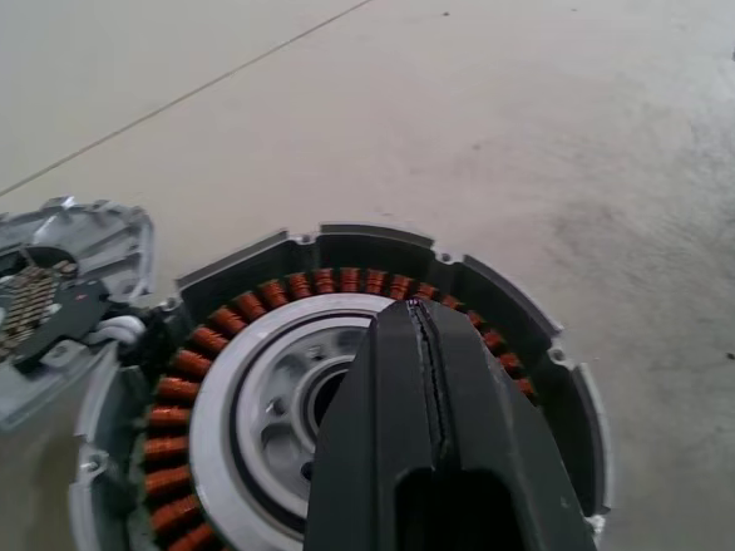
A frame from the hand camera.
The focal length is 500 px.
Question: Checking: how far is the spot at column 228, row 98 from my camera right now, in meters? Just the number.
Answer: 0.206

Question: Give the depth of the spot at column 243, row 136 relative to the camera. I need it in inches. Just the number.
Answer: 7.5

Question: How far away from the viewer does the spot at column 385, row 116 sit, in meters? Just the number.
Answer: 0.207

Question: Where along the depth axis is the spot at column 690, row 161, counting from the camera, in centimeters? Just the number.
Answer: 20.6

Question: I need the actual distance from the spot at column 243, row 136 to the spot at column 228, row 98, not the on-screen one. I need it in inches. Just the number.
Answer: 1.1

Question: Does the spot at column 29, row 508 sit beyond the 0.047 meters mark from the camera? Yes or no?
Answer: yes

